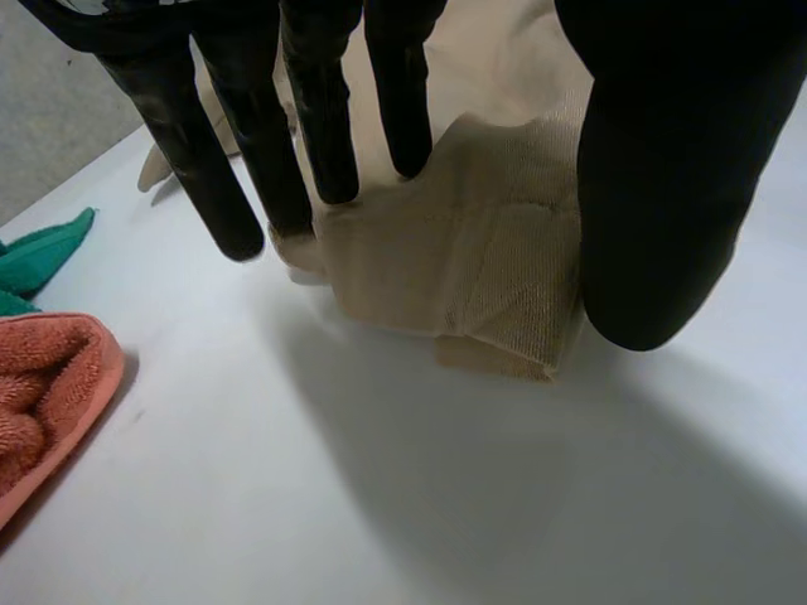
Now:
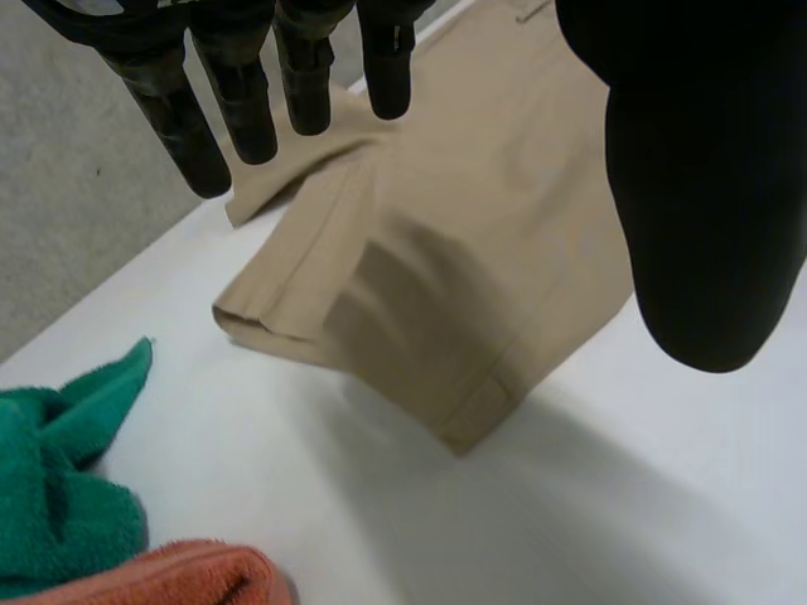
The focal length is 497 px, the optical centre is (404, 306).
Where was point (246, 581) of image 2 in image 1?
[86, 341]
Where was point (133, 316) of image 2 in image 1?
[89, 196]
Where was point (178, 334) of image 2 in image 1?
[117, 205]
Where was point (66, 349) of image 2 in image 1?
[32, 226]
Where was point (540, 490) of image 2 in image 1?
[327, 289]
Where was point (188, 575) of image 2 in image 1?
[33, 325]
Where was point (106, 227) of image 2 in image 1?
[78, 119]
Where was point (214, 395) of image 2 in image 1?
[129, 245]
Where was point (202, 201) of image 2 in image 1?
hidden
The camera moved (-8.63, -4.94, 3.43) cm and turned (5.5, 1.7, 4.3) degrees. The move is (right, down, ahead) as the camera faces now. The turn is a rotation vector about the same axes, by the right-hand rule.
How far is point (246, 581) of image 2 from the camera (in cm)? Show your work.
Same point in image 1: (86, 341)
Lens distortion: small
Corrected for the turn = (86, 341) rotated by (-5.5, -1.7, -4.3) degrees = (66, 416)
Disparity in x = 66 - 246 = -180 px
Pixels from centre = 66 - 404 = -338 px
Depth = (focal length · move right - pixels from centre · move ahead) / disparity = (497 · (-8.63) - (-338) · 3.43) / (-180) = (-4289.11 - (-1159.34)) / (-180) = -3129.77 / (-180) = 17.4 cm
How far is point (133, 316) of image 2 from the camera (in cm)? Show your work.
Same point in image 1: (89, 196)
Lens distortion: small
Corrected for the turn = (89, 196) rotated by (-5.5, -1.7, -4.3) degrees = (67, 268)
Disparity in x = 67 - 133 = -66 px
Pixels from centre = 67 - 404 = -337 px
Depth = (focal length · move right - pixels from centre · move ahead) / disparity = (497 · (-8.63) - (-337) · 3.43) / (-66) = (-4289.11 - (-1155.91)) / (-66) = -3133.2 / (-66) = 47.5 cm
